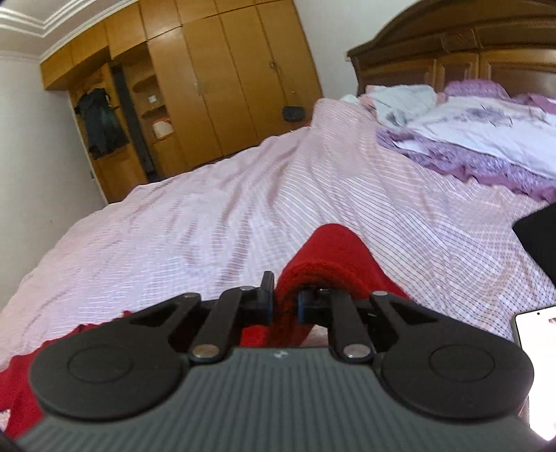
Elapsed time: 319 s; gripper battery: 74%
Operator: Need to know the nearer one: the point at (199, 192) or the bedspread at (209, 216). Tell me briefly.
Robot: The closer one is the bedspread at (209, 216).
Operator: Camera distance of the wooden headboard at (452, 45)? No need to be exact. Tell me briefly.
Robot: Its depth is about 26 inches.
Operator: Length of the straight line joining the wooden wardrobe at (226, 80) and the wooden headboard at (452, 45)? No need to be exact. Tell me briefly.
Robot: Around 87 inches, point to point.
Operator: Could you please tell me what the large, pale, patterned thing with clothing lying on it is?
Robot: A bed with a bedspread
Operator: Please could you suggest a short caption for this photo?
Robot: Gripper over red fabric in a bedroom
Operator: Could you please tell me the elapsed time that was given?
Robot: The elapsed time given is 319 s.
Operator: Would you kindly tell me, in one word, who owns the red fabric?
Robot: Unknown
Operator: Need depth of the wooden wardrobe at (226, 80) from the camera. No need to be exact. Tell me briefly.
Robot: I'd estimate 92 inches.
